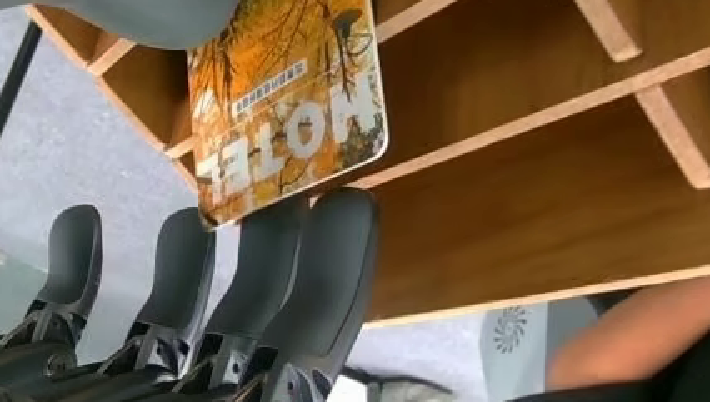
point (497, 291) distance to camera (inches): 6.5
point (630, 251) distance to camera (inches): 5.9
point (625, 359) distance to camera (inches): 29.5
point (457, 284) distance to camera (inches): 6.8
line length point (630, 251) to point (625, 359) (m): 0.654
